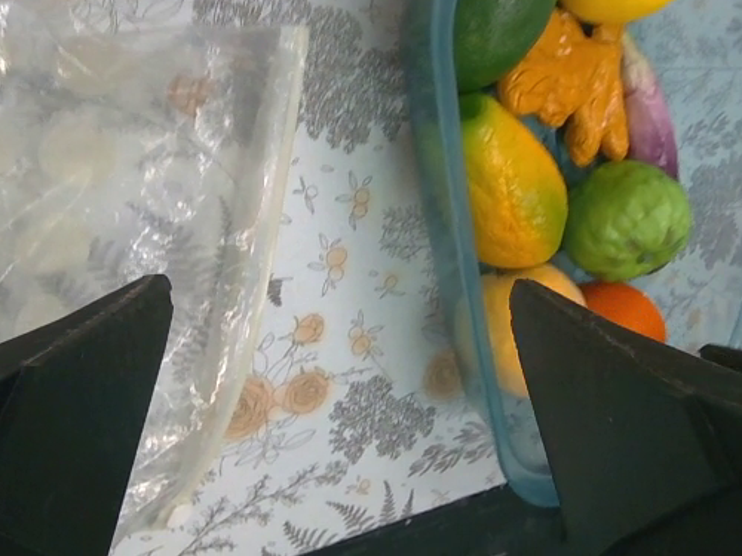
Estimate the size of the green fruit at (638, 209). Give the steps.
Actual span: about 7.3 cm
Opposite edges: (578, 263), (672, 180)
Span in pixels = sqrt((672 - 578)^2 + (263 - 180)^2) = 125 px
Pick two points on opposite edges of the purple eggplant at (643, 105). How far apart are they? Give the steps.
Actual span: about 2.7 cm
Opposite edges: (626, 107), (667, 104)
Span in pixels = sqrt((667 - 626)^2 + (107 - 104)^2) = 41 px
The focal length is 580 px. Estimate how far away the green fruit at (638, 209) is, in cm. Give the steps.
Distance from the camera = focal length * actual span / span in pixels = 580 * 7.3 / 125 = 33.9 cm
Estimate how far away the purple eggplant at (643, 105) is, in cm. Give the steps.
Distance from the camera = focal length * actual span / span in pixels = 580 * 2.7 / 41 = 38.2 cm
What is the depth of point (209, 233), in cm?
28.8
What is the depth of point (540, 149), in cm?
31.0
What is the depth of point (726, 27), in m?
0.453
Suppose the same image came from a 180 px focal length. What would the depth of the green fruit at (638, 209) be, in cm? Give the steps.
Distance from the camera = focal length * actual span / span in pixels = 180 * 7.3 / 125 = 10.5 cm
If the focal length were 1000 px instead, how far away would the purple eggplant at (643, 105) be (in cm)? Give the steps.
Distance from the camera = focal length * actual span / span in pixels = 1000 * 2.7 / 41 = 65.9 cm
